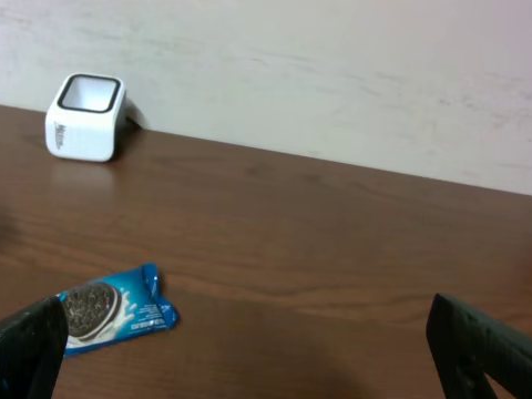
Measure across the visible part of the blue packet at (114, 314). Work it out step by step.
True size ≈ 4.7 cm
Opposite edges: (104, 277), (122, 340)
Size in the image = √((122 - 104)² + (340 - 277)²) = 66 px
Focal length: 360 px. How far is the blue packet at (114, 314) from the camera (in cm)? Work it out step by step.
Depth = focal length · true size / size in the image = 360 · 4.7 / 66 = 25.6 cm
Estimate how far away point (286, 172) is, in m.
0.55
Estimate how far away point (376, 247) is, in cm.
41.9
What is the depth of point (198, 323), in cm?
29.1
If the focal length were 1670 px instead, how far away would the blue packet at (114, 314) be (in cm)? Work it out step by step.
Depth = focal length · true size / size in the image = 1670 · 4.7 / 66 = 118.9 cm
